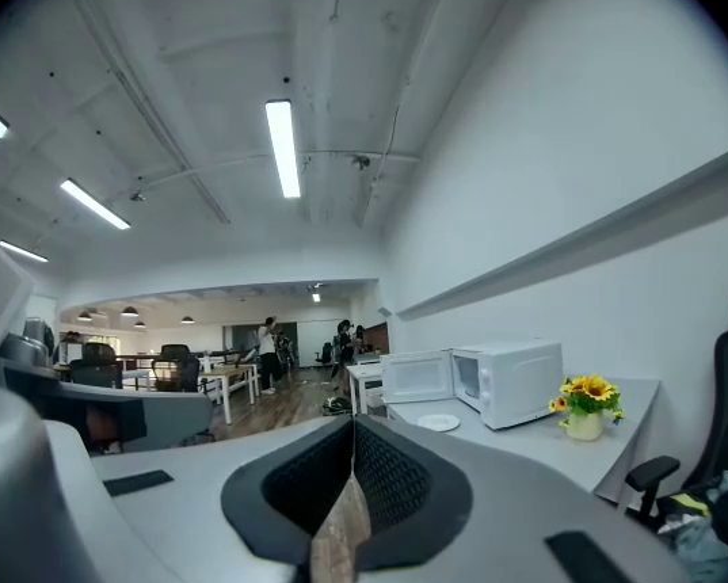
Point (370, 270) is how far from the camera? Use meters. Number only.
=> 3.558
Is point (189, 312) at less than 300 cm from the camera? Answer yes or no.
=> no
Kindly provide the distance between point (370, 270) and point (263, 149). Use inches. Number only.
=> 93.6
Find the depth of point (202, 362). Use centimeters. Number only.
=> 238.9
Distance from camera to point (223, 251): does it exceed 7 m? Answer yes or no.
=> no
